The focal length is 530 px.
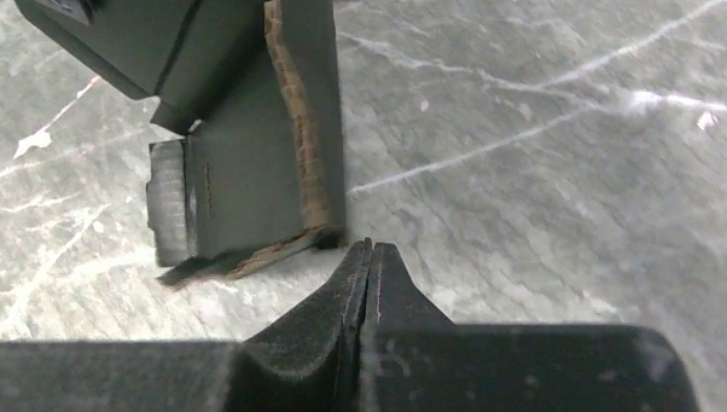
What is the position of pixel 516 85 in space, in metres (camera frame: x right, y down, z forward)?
(0.081, -0.064, 0.273)

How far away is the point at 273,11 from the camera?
0.472ft

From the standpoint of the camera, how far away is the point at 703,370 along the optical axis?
0.238 metres

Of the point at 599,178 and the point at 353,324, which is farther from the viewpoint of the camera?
the point at 599,178

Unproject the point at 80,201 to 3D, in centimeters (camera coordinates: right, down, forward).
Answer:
(-18.7, -0.3, 35.8)

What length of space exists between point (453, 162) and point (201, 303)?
0.568 ft

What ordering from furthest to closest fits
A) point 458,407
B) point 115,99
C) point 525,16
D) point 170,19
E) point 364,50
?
1. point 115,99
2. point 364,50
3. point 525,16
4. point 170,19
5. point 458,407

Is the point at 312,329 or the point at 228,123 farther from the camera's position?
the point at 228,123

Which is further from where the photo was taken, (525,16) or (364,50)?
(364,50)

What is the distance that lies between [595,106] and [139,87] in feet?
0.741

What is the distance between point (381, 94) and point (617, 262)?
0.154 meters

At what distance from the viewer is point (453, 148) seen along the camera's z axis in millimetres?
281

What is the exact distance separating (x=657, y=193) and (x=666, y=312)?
57 mm

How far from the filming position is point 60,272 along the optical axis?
1.176 feet

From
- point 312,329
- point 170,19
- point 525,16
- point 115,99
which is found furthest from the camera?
point 115,99

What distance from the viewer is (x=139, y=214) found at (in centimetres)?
34.2

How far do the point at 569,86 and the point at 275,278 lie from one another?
19.4 centimetres

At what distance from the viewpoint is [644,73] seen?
25.3cm

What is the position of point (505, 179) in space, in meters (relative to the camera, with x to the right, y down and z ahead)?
(0.075, -0.014, 0.272)

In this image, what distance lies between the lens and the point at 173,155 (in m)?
0.297

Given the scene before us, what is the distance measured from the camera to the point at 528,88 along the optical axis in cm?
27.1

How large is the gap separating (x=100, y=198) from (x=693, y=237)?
1.144ft

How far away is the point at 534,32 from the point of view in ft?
0.890
